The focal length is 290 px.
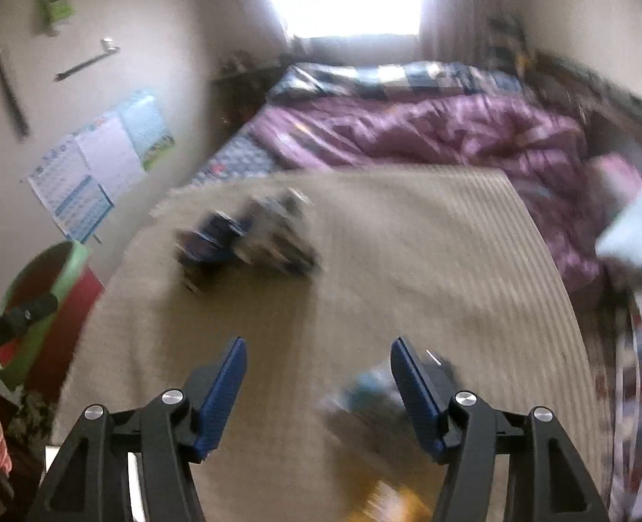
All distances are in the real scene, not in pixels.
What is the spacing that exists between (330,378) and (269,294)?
98 mm

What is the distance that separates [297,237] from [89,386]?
0.27m

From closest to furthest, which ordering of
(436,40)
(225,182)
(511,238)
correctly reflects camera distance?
(511,238) → (225,182) → (436,40)

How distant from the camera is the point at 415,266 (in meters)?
0.25

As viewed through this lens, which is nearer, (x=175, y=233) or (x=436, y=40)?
(x=175, y=233)

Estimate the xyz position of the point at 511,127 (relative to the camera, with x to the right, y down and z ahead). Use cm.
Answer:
(73.7, -52.6, 83.3)

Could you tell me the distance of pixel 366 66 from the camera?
222.0cm

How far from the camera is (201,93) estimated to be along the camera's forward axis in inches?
82.51

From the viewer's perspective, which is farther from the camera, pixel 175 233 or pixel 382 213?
pixel 175 233

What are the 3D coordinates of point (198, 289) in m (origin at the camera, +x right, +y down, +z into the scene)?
(-0.125, 0.029, 0.271)

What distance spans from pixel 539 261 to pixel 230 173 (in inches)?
45.46

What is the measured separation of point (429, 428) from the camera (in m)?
0.07

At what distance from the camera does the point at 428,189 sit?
329 mm

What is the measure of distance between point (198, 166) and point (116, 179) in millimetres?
891

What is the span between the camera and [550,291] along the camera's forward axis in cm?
20.6

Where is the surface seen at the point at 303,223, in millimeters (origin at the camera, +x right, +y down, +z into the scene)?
(-19, -39, 300)

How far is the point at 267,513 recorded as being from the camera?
130mm

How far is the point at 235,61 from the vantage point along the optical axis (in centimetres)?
230.4

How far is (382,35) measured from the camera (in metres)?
1.95

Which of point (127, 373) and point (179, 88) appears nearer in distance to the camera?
point (127, 373)

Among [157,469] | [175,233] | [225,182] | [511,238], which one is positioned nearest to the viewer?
[157,469]

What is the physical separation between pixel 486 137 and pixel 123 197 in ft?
6.53

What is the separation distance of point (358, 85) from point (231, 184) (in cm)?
135.6
